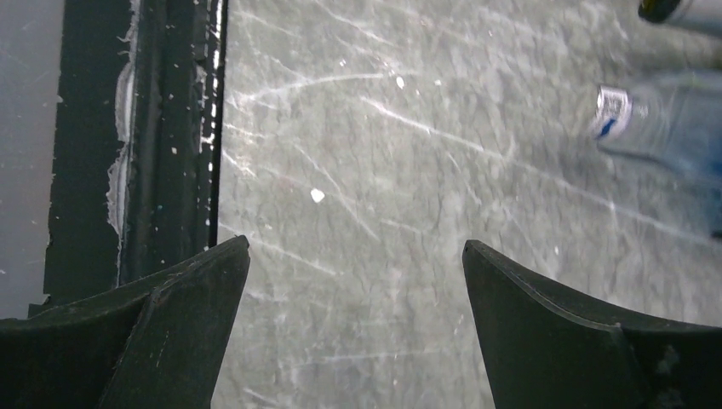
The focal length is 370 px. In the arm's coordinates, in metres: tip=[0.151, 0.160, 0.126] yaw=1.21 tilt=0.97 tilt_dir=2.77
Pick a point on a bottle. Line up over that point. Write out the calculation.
Bottle: at (657, 118)
Going straight down, the gripper lands at: (356, 245)
Offset right in the image ≈ 0.172 m
Offset up in the image ≈ 0.072 m
Image right, in the arm's axes = (cos(yaw), sin(yaw)) = (cos(1.21), sin(1.21)) = (0.353, 0.936)
Image up, in the arm's axes = (-sin(yaw), cos(yaw)) = (-0.936, 0.353)
Move = offset right × image right + offset up × image up = 0.172 × (0.353, 0.936) + 0.072 × (-0.936, 0.353) = (-0.007, 0.186) m
Goal = tip + move = (0.151, 0.160) + (-0.007, 0.186) = (0.144, 0.346) m
Distance to move = √((-0.007)² + 0.186²) = 0.186 m
Lined up to begin with (within 0.02 m)? 0.186 ≥ 0.02, so no
